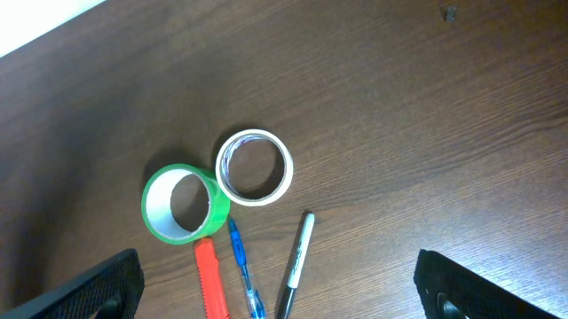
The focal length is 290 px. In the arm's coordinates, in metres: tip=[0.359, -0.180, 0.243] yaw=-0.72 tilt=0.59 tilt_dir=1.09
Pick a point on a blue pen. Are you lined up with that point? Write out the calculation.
Blue pen: pixel (253, 298)
Spot straight below the gripper: (315, 217)
Gap right in the picture: about -0.074 m
Gap up in the picture: about -0.095 m
Picture right, in the arm's axes = (cos(yaw), sin(yaw)) = (cos(-0.72), sin(-0.72)) = (0.752, -0.659)
Picture up, in the arm's axes = (-sin(yaw), cos(yaw)) = (0.659, 0.752)
Move = gap right * picture right + gap up * picture up = -0.074 * (0.752, -0.659) + (-0.095) * (0.659, 0.752) = (-0.118, -0.023) m
Target = tip + move = (0.359, -0.180) + (-0.118, -0.023) = (0.241, -0.203) m
Length of the move = sqrt((-0.118)^2 + (-0.023)^2) = 0.120 m
Lined up (within 0.02 m)? 0.120 >= 0.02, so no
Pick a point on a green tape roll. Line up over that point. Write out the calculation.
Green tape roll: pixel (162, 225)
Spot straight below the gripper: (315, 217)
Gap right in the picture: about -0.178 m
Gap up in the picture: about -0.011 m
Picture right, in the arm's axes = (cos(yaw), sin(yaw)) = (cos(-0.72), sin(-0.72)) = (0.752, -0.659)
Picture up, in the arm's axes = (-sin(yaw), cos(yaw)) = (0.659, 0.752)
Move = gap right * picture right + gap up * picture up = -0.178 * (0.752, -0.659) + (-0.011) * (0.659, 0.752) = (-0.141, 0.109) m
Target = tip + move = (0.359, -0.180) + (-0.141, 0.109) = (0.218, -0.071) m
Length of the move = sqrt((-0.141)^2 + 0.109^2) = 0.178 m
Lined up to begin with (within 0.02 m)? 0.178 >= 0.02, so no
